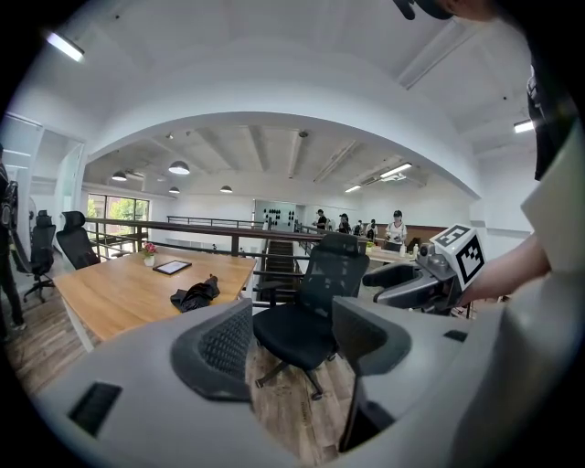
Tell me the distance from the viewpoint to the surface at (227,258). about 104.9 cm
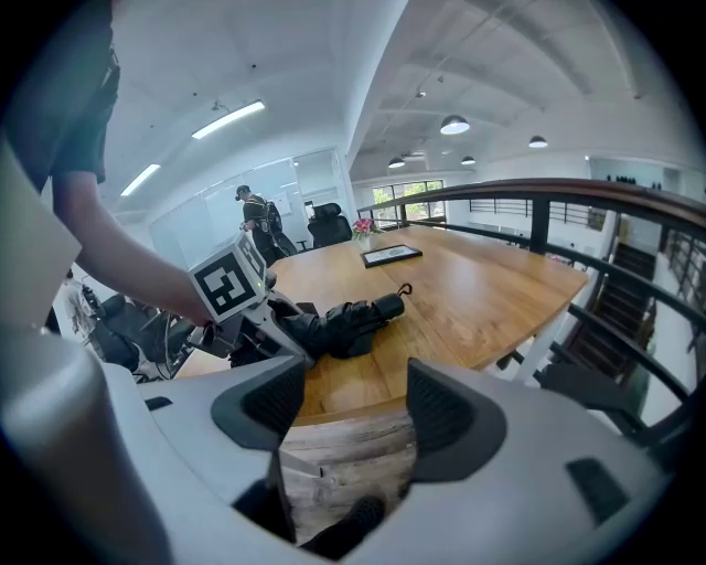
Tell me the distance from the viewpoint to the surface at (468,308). about 26.3 cm
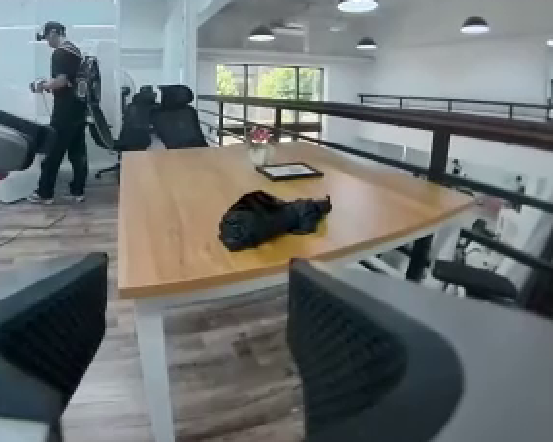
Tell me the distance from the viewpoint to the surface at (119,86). about 313.6 cm
